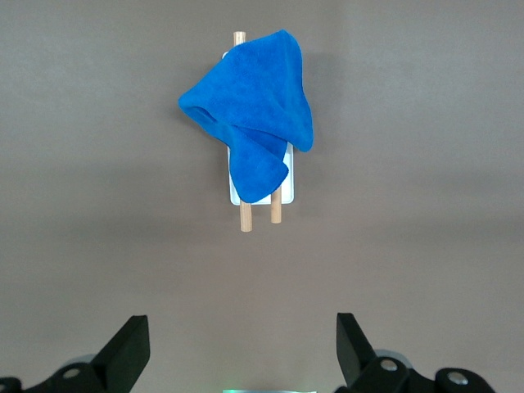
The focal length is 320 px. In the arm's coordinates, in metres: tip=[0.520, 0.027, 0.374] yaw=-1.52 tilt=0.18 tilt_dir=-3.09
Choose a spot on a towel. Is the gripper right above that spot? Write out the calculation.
Towel: pixel (250, 104)
Going straight down, the gripper lands at: (256, 199)
Gap right in the picture ≈ -0.004 m
Gap up in the picture ≈ 0.113 m
Picture right, in the arm's axes = (cos(yaw), sin(yaw)) = (cos(-1.52), sin(-1.52)) = (0.051, -0.999)
Picture up, in the arm's axes = (-sin(yaw), cos(yaw)) = (0.999, 0.051)
Move = gap right · picture right + gap up · picture up = -0.004 · (0.051, -0.999) + 0.113 · (0.999, 0.051) = (0.113, 0.010) m
Goal = tip + move = (0.520, 0.027) + (0.113, 0.010) = (0.633, 0.037) m
Distance to move = √(0.113² + 0.010²) = 0.113 m
Lined up (within 0.02 m)? 0.113 ≥ 0.02, so no
